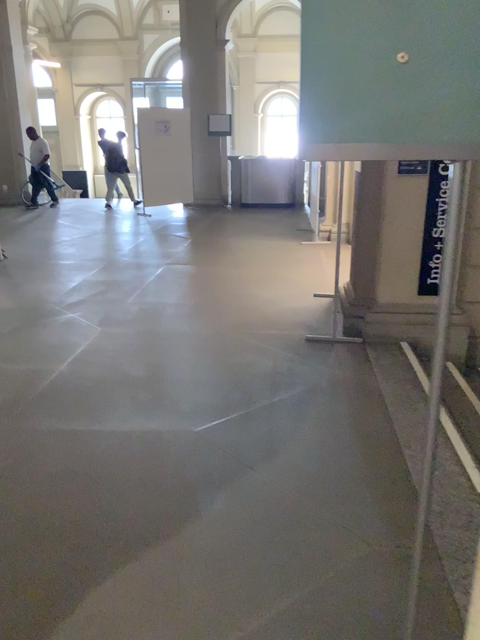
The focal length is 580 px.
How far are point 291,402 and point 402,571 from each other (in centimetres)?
138

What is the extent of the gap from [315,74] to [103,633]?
66.9 inches

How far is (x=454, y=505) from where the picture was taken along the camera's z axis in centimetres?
229

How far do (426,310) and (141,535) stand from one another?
276 cm

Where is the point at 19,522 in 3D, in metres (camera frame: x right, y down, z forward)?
(-0.87, 0.80, 2.29)

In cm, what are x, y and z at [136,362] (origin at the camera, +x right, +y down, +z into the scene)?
(-70, 28, 390)

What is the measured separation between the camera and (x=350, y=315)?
4.35m

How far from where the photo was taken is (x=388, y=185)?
4001 mm

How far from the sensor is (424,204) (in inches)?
155

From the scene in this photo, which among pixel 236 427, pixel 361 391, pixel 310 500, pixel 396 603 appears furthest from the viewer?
pixel 361 391

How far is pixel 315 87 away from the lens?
85 cm

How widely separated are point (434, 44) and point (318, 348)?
10.9 ft

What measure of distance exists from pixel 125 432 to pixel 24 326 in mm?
2121

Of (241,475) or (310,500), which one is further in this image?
(241,475)

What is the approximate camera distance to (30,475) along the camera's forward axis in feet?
8.53

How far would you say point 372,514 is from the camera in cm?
231

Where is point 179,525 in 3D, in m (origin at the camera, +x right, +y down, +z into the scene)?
(-0.24, 0.81, 2.27)

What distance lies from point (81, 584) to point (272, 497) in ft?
2.73

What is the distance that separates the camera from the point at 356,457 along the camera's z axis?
2.73 m

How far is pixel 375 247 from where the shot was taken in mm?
4193

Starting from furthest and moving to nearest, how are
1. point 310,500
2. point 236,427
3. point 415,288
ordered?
point 415,288 > point 236,427 > point 310,500

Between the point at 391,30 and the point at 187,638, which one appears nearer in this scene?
the point at 391,30
